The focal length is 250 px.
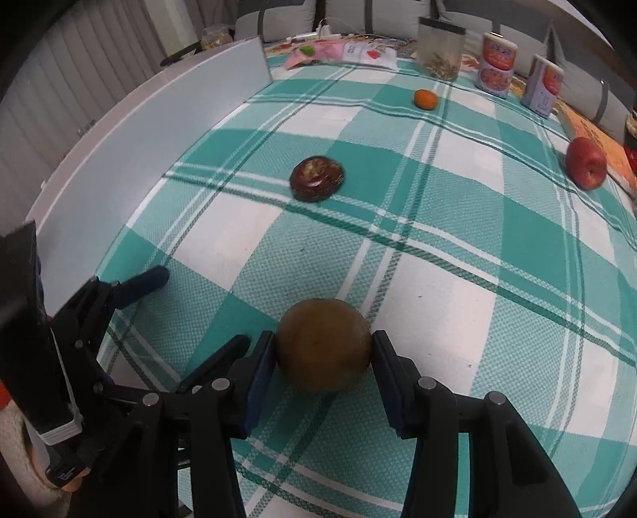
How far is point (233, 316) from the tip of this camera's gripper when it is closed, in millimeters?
66

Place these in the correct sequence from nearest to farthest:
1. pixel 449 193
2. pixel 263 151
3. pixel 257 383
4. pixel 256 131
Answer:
pixel 257 383 → pixel 449 193 → pixel 263 151 → pixel 256 131

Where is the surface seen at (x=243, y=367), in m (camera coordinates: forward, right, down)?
(0.089, -0.031, 0.037)

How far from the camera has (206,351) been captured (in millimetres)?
146

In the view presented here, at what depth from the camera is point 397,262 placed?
0.509 ft

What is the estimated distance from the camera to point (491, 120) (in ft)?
0.730

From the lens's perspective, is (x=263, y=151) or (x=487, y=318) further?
(x=263, y=151)

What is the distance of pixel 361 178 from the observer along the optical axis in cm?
19.2

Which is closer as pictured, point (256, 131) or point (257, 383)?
point (257, 383)

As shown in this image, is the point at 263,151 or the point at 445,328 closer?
the point at 445,328

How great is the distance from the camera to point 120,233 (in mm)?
220

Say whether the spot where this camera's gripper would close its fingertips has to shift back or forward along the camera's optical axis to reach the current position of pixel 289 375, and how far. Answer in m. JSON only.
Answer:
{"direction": "back", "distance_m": 0.019}

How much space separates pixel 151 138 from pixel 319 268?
262mm

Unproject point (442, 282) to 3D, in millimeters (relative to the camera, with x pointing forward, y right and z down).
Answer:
(145, 78, 5)

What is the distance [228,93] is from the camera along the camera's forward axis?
10.70 inches

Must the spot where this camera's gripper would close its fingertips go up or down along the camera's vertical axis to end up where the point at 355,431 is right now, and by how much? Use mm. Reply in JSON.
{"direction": "down", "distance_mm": 50}

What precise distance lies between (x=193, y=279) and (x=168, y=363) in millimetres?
68

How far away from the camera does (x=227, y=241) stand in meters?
0.184

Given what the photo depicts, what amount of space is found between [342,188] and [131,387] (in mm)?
242

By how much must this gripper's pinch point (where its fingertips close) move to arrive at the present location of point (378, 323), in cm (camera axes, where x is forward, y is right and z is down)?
(1.1, 3.2, -0.8)

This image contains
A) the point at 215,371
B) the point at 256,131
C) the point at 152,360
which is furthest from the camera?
the point at 256,131

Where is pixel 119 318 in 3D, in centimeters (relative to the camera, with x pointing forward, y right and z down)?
(16.9, -19.0, 4.2)

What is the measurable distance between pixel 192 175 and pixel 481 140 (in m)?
0.330

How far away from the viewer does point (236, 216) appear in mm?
194

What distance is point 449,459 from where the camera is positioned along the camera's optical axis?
0.043 metres

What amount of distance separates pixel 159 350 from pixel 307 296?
122 mm

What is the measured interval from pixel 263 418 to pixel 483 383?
0.133 meters
